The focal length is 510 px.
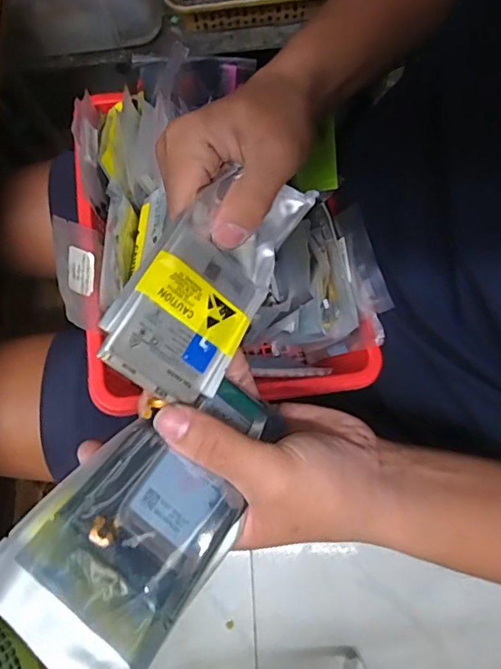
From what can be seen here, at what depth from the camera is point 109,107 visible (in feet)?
1.326

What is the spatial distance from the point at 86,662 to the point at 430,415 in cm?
29.7

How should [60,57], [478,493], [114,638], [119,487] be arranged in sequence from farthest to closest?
[60,57] → [478,493] → [119,487] → [114,638]

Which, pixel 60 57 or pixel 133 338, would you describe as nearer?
pixel 133 338

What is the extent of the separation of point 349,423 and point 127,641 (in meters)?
0.152

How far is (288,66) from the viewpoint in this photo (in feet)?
0.958

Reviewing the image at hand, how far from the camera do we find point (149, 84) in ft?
1.254

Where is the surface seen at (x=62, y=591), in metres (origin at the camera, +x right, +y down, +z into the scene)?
(-0.081, 0.108, 0.227)

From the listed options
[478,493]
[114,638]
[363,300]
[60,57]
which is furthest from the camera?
[60,57]

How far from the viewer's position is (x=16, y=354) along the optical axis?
1.413 ft

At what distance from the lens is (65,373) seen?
427mm

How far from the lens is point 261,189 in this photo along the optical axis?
259 millimetres

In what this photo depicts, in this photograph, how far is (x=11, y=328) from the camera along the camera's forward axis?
0.854 metres

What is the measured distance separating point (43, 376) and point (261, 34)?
0.476 meters

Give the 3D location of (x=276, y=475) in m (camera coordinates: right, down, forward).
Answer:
(0.011, 0.064, 0.250)

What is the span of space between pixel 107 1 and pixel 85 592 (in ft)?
1.874

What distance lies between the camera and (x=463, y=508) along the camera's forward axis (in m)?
0.289

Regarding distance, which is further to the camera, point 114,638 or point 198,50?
point 198,50

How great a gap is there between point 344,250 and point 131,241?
0.160 meters

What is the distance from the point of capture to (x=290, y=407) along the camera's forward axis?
1.030 feet

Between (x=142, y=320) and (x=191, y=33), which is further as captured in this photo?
(x=191, y=33)

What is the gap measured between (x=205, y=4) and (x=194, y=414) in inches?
19.02

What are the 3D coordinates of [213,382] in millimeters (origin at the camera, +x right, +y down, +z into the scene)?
(-20, 24, 277)
